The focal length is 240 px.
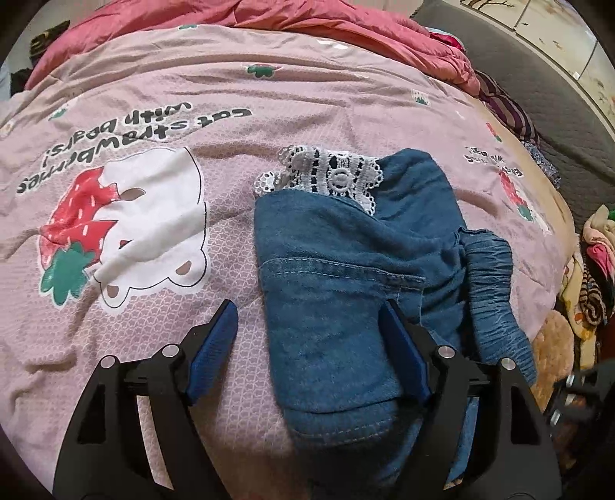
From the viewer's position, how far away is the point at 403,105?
1.016 feet

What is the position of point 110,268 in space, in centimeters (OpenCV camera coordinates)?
(-11.1, 1.3, 9.9)

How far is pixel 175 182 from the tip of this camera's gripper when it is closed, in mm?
121

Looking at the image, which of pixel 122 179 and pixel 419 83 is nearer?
pixel 122 179

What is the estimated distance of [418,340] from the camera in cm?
7.7

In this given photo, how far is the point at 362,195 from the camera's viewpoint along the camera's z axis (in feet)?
0.45

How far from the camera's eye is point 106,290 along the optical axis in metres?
0.10

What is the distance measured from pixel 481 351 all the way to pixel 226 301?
0.13 metres

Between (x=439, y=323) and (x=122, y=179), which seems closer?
(x=439, y=323)

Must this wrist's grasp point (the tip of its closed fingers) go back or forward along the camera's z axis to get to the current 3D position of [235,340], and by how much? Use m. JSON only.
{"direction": "back", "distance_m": 0.025}

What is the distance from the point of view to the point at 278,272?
100 mm

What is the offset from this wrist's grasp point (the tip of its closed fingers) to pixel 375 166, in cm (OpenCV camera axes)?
(4.5, -8.5, 1.1)

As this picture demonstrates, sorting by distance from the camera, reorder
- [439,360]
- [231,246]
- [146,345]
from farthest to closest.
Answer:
[231,246], [146,345], [439,360]

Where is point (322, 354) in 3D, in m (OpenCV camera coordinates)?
(0.006, 0.044, 0.089)

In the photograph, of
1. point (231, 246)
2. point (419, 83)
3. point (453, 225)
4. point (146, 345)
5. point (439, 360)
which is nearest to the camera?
point (439, 360)

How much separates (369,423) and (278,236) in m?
0.09

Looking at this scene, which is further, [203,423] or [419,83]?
[419,83]

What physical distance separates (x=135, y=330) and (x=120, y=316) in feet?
0.04

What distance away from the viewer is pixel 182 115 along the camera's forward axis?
0.572ft

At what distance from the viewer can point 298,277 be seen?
9.8 centimetres

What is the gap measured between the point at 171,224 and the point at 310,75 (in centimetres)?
28.1

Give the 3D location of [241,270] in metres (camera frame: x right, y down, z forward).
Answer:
(-0.034, 0.013, 0.122)

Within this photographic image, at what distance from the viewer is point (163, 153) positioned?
15.0 centimetres

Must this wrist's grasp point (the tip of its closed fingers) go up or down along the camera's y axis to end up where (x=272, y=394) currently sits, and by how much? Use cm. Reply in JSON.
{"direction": "down", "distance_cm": 3.9}

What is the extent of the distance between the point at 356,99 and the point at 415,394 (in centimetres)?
31.8

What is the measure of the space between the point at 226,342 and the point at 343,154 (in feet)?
0.38

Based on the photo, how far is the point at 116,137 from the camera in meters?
0.14
